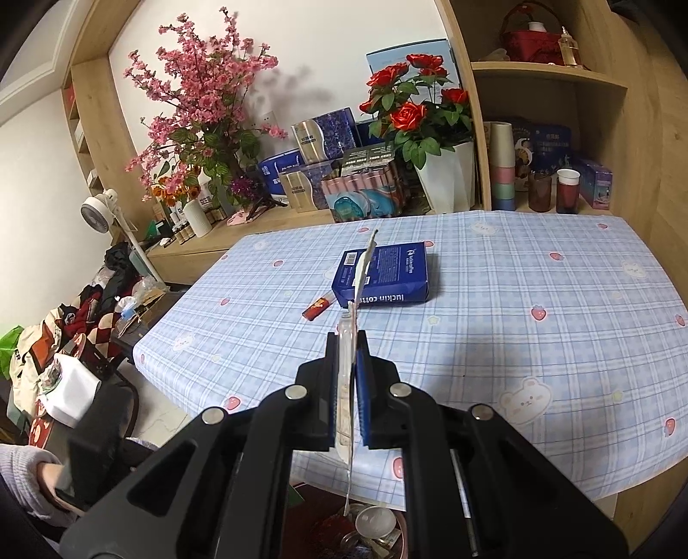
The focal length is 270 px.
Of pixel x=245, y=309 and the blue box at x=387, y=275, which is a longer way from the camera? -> Pixel x=245, y=309.
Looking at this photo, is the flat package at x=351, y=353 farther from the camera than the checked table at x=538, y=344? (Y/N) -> N.
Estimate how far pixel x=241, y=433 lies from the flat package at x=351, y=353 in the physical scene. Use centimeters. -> 5.4 cm.
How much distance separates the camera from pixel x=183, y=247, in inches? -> 48.5 in.
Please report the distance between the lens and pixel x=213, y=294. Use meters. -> 0.618 m.
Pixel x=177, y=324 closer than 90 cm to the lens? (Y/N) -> Y.
